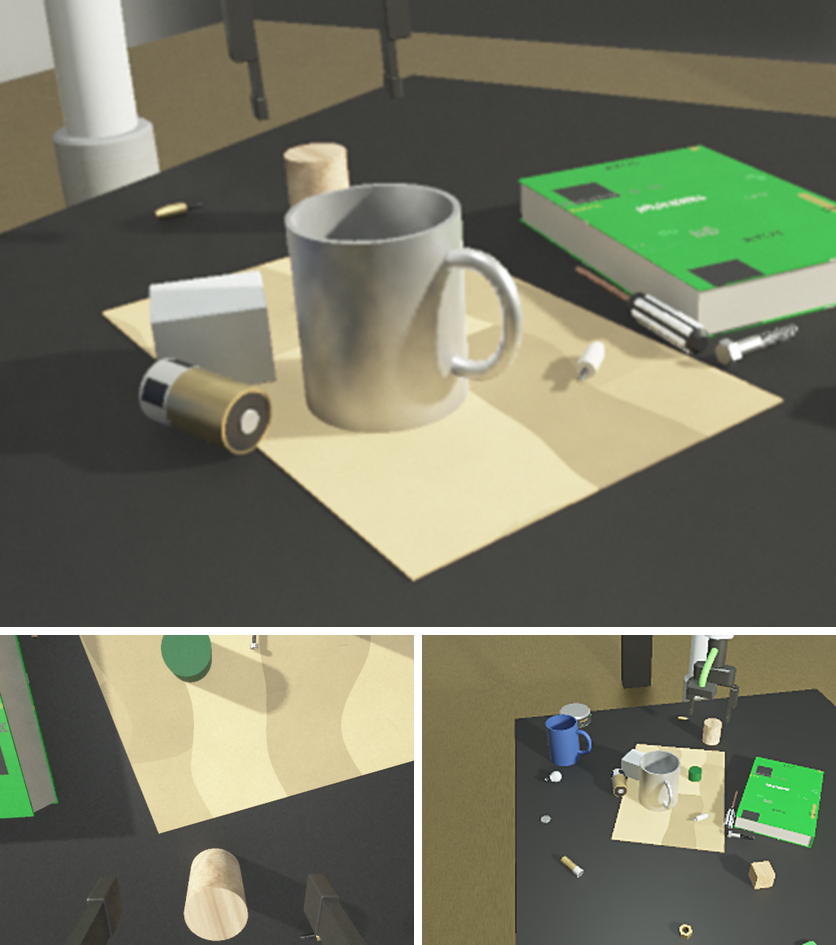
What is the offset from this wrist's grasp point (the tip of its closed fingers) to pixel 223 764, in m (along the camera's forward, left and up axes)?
(0.083, -0.011, 0.067)

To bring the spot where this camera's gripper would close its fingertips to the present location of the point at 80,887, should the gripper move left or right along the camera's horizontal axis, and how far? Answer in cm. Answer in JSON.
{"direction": "left", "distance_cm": 12.0}

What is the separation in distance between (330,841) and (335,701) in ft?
0.371

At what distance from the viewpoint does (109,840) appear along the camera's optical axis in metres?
0.218

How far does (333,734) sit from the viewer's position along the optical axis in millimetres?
188

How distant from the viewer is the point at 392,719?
18.3 cm

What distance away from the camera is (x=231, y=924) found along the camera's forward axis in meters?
0.173

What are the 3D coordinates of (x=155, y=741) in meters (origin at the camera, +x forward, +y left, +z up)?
(0.193, 0.040, 0.038)

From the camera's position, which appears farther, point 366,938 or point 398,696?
point 366,938

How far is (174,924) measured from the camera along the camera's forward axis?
24.0 cm

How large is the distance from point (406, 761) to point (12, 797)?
0.962ft

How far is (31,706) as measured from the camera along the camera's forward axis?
0.617 feet

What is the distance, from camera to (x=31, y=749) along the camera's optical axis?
185 mm

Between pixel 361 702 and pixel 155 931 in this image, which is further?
pixel 155 931

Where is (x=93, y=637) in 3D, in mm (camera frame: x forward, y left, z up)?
(175, 80, 107)

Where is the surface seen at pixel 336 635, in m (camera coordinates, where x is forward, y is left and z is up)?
(0.170, -0.089, 0.106)

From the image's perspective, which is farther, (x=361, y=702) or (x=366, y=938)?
(x=366, y=938)

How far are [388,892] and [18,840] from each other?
33.3 centimetres

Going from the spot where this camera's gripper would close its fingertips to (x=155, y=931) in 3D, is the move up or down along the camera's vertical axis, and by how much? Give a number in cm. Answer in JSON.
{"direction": "down", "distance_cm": 9.1}

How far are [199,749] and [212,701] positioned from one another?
0.036 metres

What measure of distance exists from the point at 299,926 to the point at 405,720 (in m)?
0.197

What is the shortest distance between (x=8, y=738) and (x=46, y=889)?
14.5 centimetres

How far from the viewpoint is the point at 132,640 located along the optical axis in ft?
0.573

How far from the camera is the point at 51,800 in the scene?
0.203 m

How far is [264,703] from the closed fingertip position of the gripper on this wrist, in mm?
137
